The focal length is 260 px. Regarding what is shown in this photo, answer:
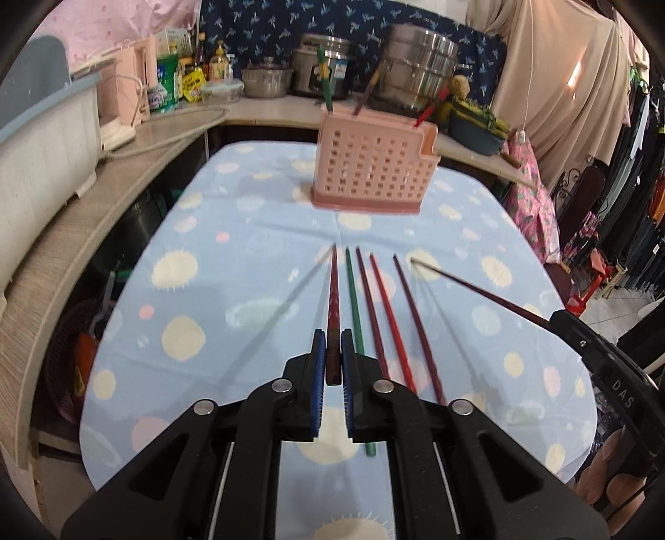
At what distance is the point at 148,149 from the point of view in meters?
0.337

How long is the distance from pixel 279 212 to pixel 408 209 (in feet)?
0.690

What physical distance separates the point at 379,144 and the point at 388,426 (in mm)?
331

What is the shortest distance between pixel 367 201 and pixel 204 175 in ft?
0.990

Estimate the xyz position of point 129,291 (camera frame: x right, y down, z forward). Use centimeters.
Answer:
(-24.1, 2.7, 23.1)

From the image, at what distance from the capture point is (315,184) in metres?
0.367

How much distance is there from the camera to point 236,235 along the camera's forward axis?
317 mm

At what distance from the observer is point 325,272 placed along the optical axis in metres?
0.296

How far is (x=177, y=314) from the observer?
22.8 cm

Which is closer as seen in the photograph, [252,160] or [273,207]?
[273,207]

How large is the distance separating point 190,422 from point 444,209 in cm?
48.9

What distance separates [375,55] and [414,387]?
1.267 m

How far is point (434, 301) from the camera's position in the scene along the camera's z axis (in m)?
0.292

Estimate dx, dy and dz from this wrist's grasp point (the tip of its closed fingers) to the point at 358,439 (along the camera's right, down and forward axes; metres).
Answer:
(0.008, 0.015, -0.068)

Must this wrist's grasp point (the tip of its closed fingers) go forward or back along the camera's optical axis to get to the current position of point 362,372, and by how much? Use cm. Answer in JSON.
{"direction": "back", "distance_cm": 4.5}

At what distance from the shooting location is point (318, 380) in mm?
81

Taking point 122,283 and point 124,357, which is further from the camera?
point 122,283

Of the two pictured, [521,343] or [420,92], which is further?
[420,92]

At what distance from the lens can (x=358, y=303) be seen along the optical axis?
0.275 metres

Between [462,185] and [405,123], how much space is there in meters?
0.292

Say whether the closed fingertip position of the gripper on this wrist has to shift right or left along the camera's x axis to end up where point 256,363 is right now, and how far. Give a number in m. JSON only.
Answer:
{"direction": "left", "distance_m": 0.069}

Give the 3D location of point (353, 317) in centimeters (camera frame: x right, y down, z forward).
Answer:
(2.1, 5.0, 26.2)

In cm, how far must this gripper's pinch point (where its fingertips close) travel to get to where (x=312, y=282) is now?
15.7

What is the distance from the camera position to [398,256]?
13.16 inches

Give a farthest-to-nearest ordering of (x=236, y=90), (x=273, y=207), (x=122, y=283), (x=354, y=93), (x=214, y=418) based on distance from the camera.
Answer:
(x=354, y=93) > (x=236, y=90) > (x=122, y=283) > (x=273, y=207) > (x=214, y=418)

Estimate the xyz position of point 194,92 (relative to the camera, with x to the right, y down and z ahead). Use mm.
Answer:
(-513, -655, 675)

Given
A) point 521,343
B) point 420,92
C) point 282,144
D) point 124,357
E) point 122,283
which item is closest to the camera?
point 124,357
